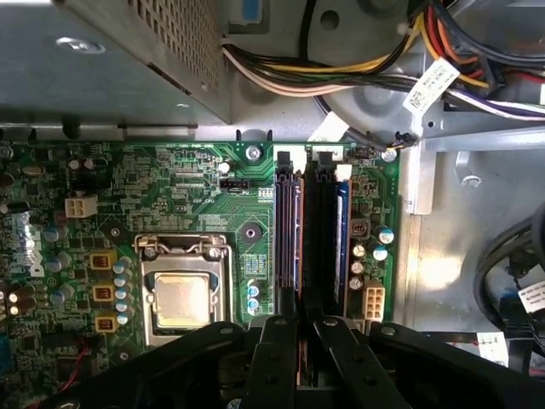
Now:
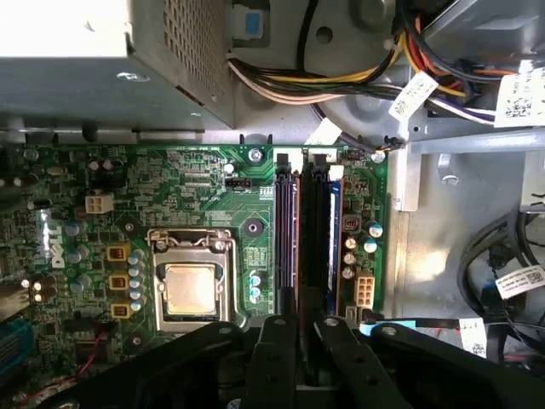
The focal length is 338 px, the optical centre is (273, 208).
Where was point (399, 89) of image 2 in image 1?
[414, 80]
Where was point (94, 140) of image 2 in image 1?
[77, 136]
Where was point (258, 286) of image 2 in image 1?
[256, 297]
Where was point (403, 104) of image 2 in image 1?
[419, 95]
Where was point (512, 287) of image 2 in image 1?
[538, 300]
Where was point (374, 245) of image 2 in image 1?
[384, 253]
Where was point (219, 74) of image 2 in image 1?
[211, 60]
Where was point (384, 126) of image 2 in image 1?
[395, 121]
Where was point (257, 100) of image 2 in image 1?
[256, 92]
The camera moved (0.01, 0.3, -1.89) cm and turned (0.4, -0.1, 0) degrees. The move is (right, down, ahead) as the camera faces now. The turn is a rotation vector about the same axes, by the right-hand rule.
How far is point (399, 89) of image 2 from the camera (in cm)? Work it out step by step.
In image 1: (414, 80)
Lens distortion: small
With the camera's turn undone = (414, 80) rotated by (-0.4, 0.1, 0) degrees = (414, 83)
Disparity in x = 414 - 399 = 15 px
Pixels from centre = 414 - 273 = 141 px
Depth = (focal length · move right - pixels from centre · move ahead) / disparity = (338 · 0.01 - 141 · (-1.89)) / 15 = (3.38 - (-266.49)) / 15 = 269.87 / 15 = 18.0 cm
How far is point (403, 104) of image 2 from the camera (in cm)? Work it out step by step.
In image 1: (419, 95)
Lens distortion: small
With the camera's turn undone = (419, 95) rotated by (-0.4, 0.1, 0) degrees = (419, 98)
Disparity in x = 419 - 403 = 16 px
Pixels from centre = 419 - 273 = 146 px
Depth = (focal length · move right - pixels from centre · move ahead) / disparity = (338 · 0.01 - 146 · (-1.89)) / 16 = (3.38 - (-275.94)) / 16 = 279.32 / 16 = 17.5 cm
